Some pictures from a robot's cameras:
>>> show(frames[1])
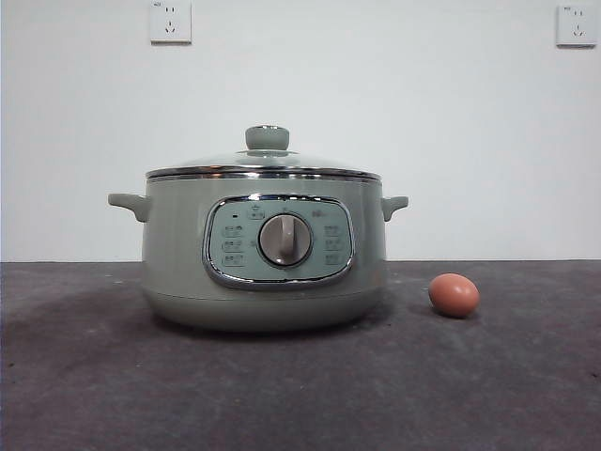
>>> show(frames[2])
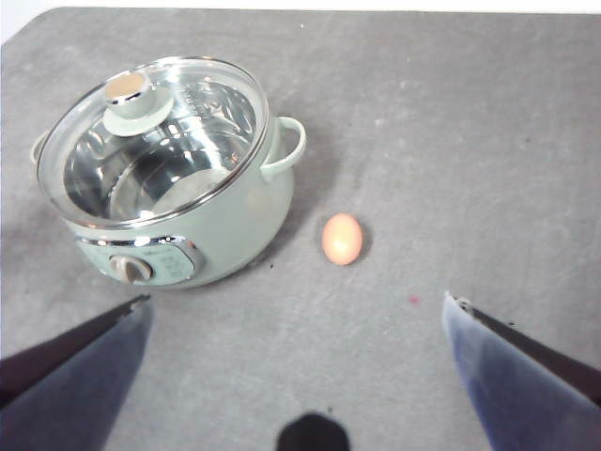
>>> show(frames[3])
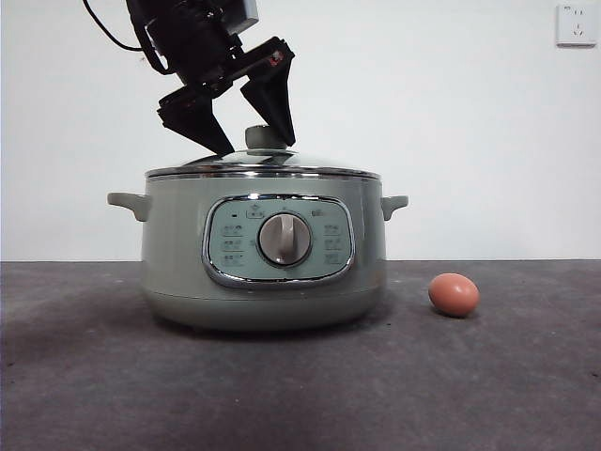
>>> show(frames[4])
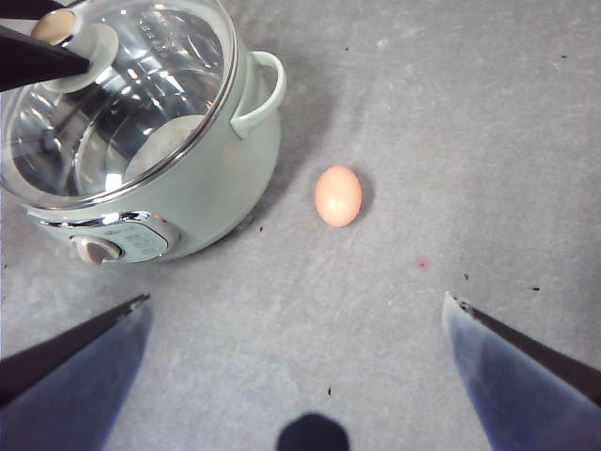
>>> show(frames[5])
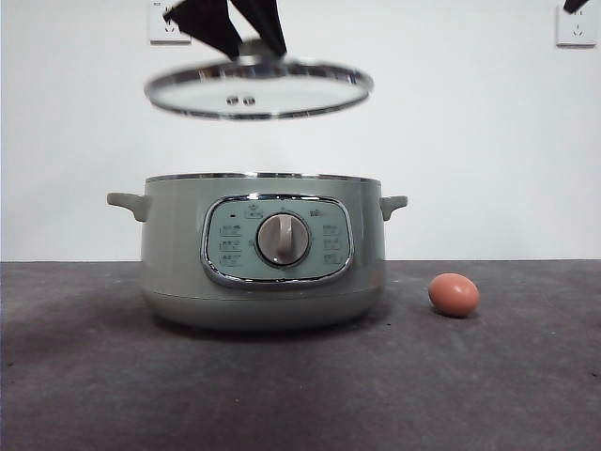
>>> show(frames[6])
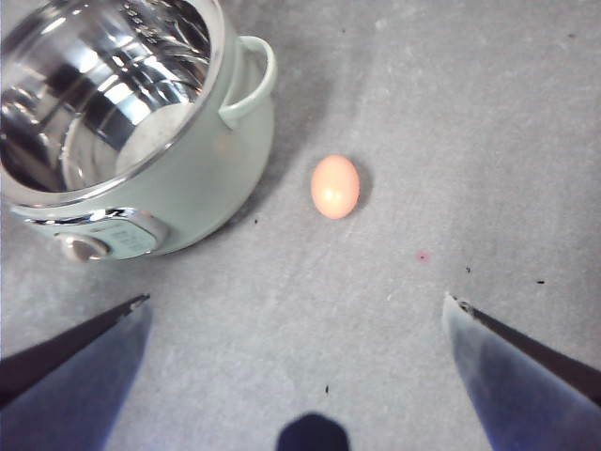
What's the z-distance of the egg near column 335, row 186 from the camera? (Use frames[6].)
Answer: 35.8 cm
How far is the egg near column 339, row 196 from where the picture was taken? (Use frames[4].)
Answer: 37.3 cm
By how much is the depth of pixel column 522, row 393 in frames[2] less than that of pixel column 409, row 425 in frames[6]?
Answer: 21.4 cm
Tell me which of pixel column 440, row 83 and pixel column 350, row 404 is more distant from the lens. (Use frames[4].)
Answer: pixel column 440, row 83
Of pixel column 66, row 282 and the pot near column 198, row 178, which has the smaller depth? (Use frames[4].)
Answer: the pot near column 198, row 178
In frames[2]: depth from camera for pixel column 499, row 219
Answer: 45.6 cm
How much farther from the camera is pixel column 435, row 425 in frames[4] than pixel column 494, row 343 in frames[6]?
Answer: 21.1 cm
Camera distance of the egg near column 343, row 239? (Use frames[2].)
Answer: 43.5 cm
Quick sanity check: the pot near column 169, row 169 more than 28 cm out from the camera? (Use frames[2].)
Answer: yes
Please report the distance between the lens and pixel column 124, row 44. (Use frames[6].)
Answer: 38.8 cm
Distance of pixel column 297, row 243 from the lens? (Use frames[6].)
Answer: 38.6 cm
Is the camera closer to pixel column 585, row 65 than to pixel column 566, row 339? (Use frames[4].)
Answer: no
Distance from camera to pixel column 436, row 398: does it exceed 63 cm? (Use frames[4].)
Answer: no
